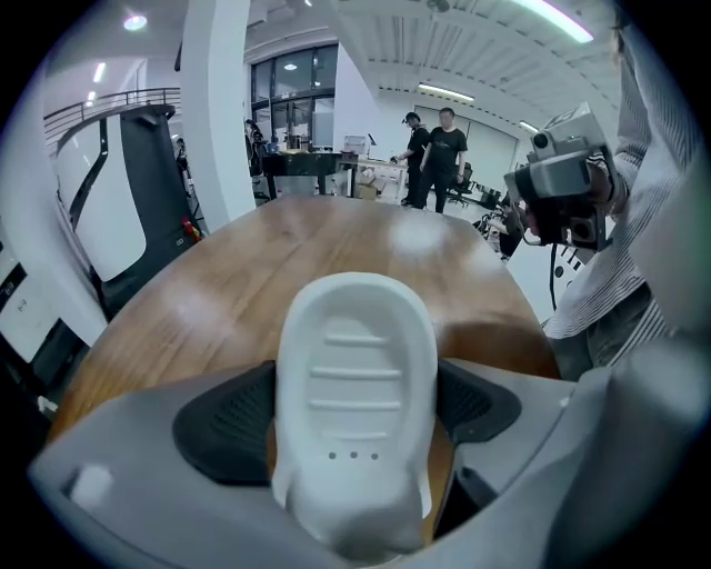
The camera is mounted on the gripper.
[request] Point (x=461, y=270) — depth, in millimeters? Digits only.
[reply] 245
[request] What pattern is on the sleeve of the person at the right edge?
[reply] Thin stripes
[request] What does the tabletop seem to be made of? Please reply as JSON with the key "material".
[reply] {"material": "wood"}
[request] How far from the camera would you say point (x=246, y=180) is, in millimeters? Digits only.
[reply] 707
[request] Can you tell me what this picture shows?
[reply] A gripper holds a white, elongated molded object with raised ridges over a table in a bright workshop-like room, with two people in dark clothes standing in the background and another person at the right holding a device.
[request] hey which is further back, the rounded wooden table near (x=332, y=239) or point (x=246, y=285)
[reply] rounded wooden table near (x=332, y=239)
